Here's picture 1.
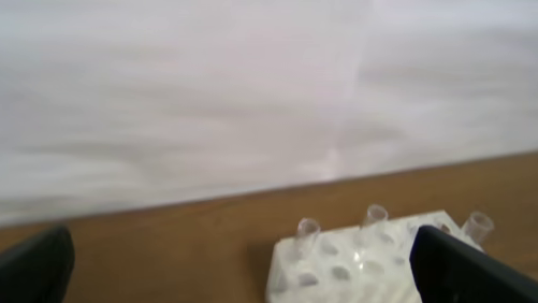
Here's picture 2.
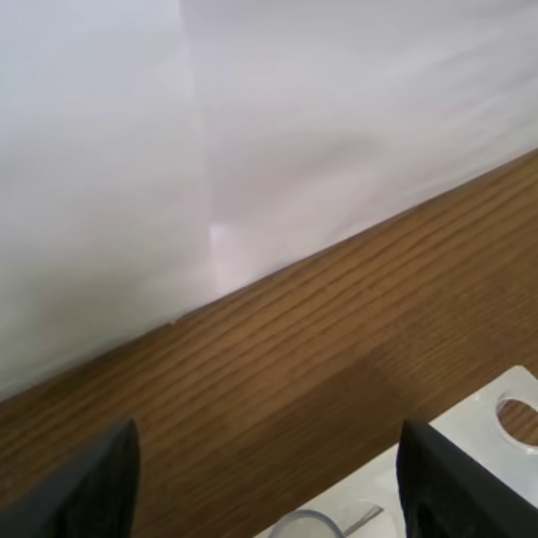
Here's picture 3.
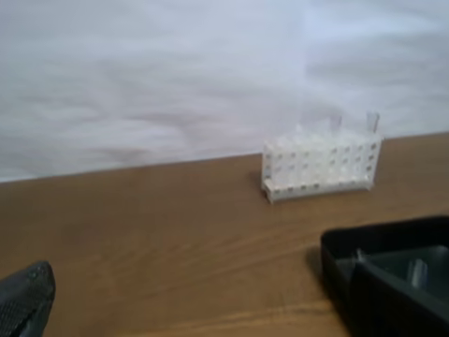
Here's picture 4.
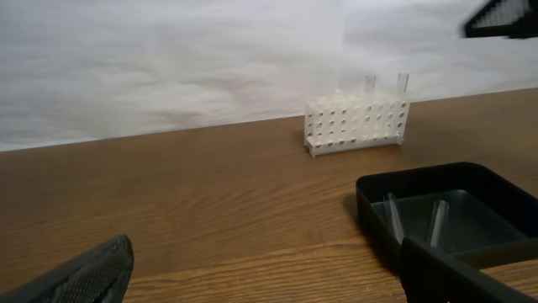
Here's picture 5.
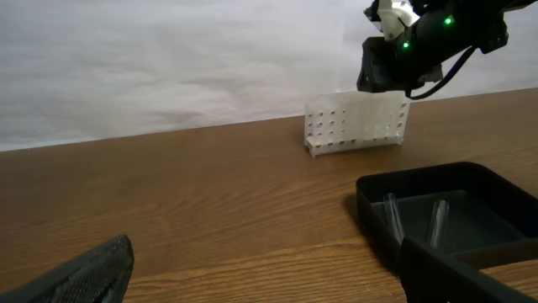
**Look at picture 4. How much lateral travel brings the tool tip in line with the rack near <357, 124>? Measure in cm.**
Right 14.0cm

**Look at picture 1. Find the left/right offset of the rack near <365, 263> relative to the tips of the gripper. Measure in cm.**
Right 9.5cm

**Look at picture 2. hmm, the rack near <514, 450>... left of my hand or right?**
Right

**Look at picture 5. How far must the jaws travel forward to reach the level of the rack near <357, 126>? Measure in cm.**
Approximately 38.5cm

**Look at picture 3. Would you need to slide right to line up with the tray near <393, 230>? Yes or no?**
Yes

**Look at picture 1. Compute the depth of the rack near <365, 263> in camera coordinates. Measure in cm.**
Approximately 28.3cm

